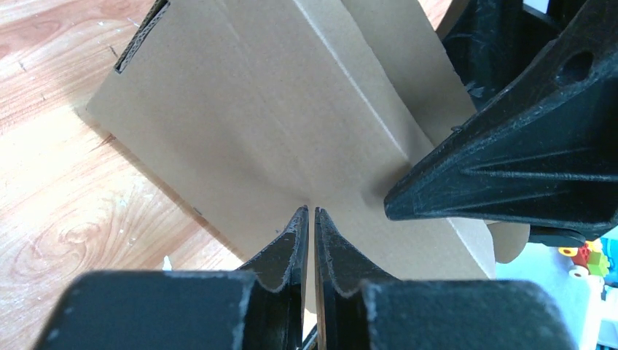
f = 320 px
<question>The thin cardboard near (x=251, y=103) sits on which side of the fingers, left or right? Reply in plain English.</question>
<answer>With the gripper as reference, the thin cardboard near (x=251, y=103) sits to the left.</answer>
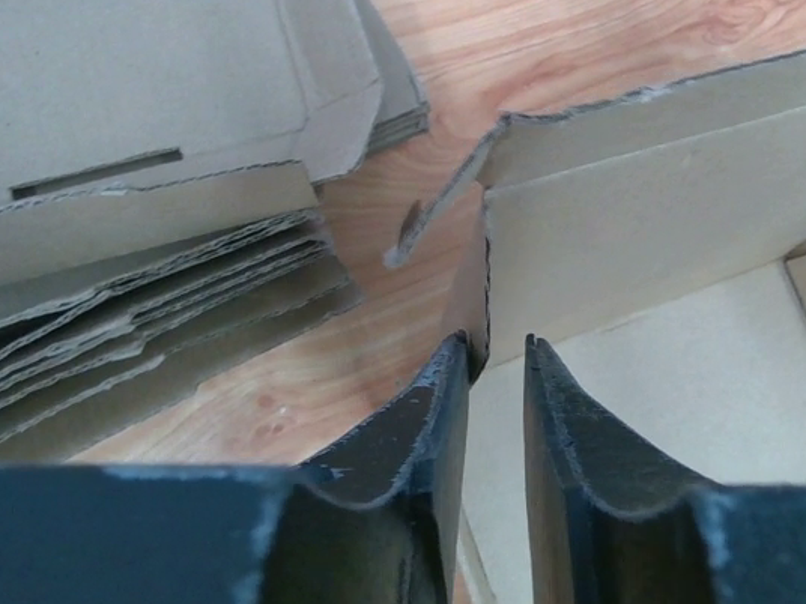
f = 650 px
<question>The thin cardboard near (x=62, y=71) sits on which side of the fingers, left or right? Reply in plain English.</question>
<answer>With the gripper as reference, the thin cardboard near (x=62, y=71) sits to the left.</answer>
